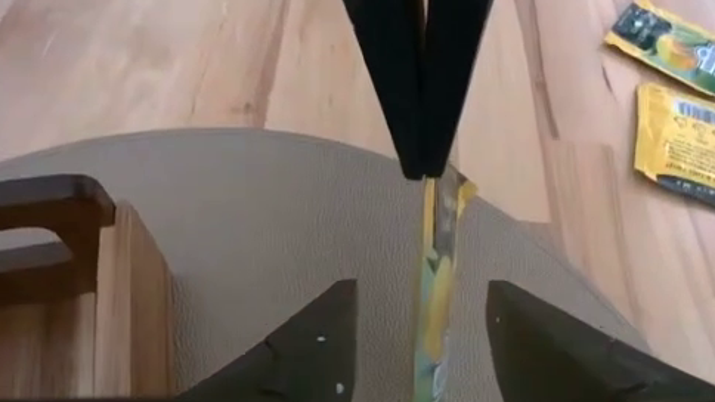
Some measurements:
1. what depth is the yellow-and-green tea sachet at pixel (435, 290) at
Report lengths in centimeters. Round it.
12 centimeters.
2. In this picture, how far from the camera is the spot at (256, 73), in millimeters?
246 millimeters.
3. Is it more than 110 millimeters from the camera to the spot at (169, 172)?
Yes.
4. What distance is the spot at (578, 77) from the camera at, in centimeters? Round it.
27 centimeters.
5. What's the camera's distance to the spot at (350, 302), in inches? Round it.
4 inches.
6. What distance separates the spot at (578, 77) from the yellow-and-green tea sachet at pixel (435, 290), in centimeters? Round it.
20 centimeters.
